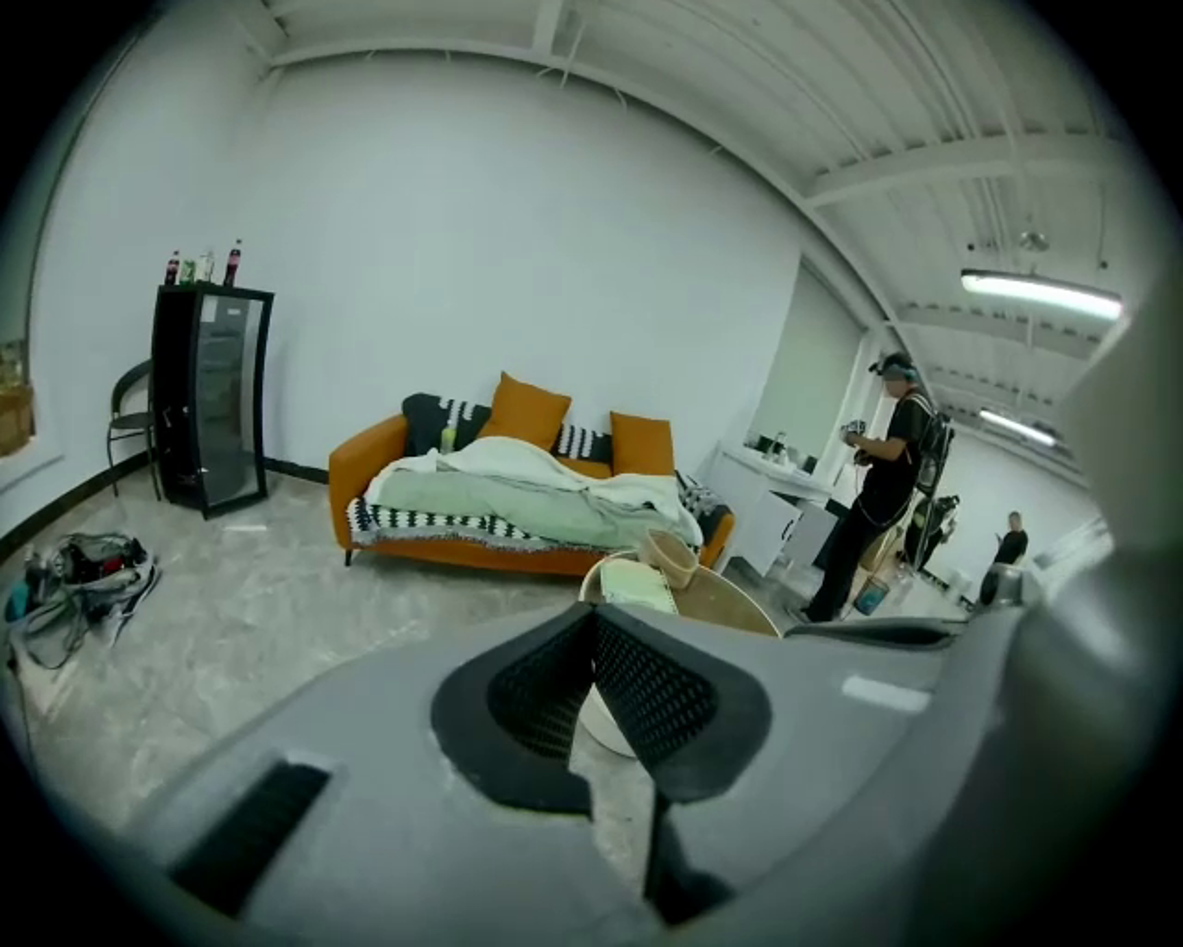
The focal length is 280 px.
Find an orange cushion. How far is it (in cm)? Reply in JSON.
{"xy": [527, 413], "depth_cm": 129.2}
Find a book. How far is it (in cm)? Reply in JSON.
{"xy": [625, 583], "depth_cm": 64.2}
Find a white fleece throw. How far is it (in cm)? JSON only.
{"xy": [507, 459], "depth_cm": 120.9}
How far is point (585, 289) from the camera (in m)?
1.346
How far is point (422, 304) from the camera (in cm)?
115.3
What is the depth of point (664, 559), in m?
0.773
